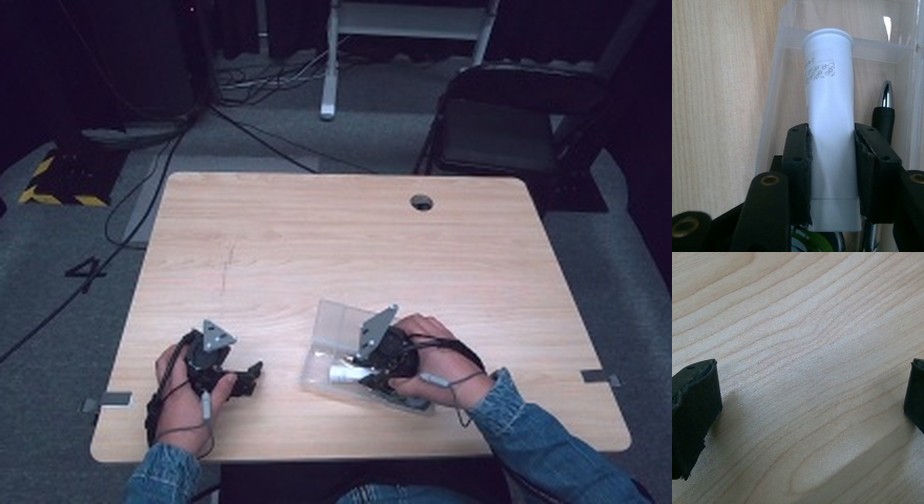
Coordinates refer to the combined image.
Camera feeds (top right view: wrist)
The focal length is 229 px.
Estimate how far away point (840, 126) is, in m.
0.094
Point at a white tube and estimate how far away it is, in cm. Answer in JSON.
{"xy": [829, 105], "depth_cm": 9.5}
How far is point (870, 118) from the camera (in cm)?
13.1
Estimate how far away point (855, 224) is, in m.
0.086
